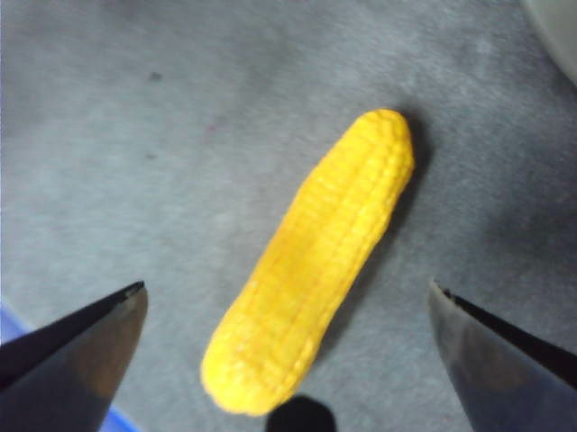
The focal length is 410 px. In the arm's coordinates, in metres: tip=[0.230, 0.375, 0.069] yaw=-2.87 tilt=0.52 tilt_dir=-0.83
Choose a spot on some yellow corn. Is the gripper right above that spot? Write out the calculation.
Yellow corn: at (263, 346)
Spot straight below the gripper: (309, 287)
Gap right in the image ≈ -0.017 m
Gap up in the image ≈ -0.023 m
Image right, in the arm's axes = (cos(yaw), sin(yaw)) = (cos(-2.87), sin(-2.87)) = (-0.963, -0.268)
Image up, in the arm's axes = (-sin(yaw), cos(yaw)) = (0.268, -0.963)
Move = gap right × image right + gap up × image up = -0.017 × (-0.963, -0.268) + (-0.023) × (0.268, -0.963) = (0.010, 0.027) m
New position = tip + move = (0.230, 0.375) + (0.010, 0.027) = (0.240, 0.402) m
Distance to move = √(0.010² + 0.027²) = 0.029 m
Lined up (within 0.02 m)? 0.029 ≥ 0.02, so no
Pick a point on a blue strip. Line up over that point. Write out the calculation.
Blue strip: at (13, 328)
Spot straight below the gripper: (309, 287)
Gap right in the image ≈ -0.176 m
Gap up in the image ≈ -0.033 m
Image right, in the arm's axes = (cos(yaw), sin(yaw)) = (cos(-2.87), sin(-2.87)) = (-0.963, -0.268)
Image up, in the arm's axes = (-sin(yaw), cos(yaw)) = (0.268, -0.963)
Move = gap right × image right + gap up × image up = -0.176 × (-0.963, -0.268) + (-0.033) × (0.268, -0.963) = (0.161, 0.079) m
New position = tip + move = (0.230, 0.375) + (0.161, 0.079) = (0.391, 0.454) m
Distance to move = √(0.161² + 0.079²) = 0.179 m
Lined up to begin with (within 0.02 m)? 0.179 ≥ 0.02, so no
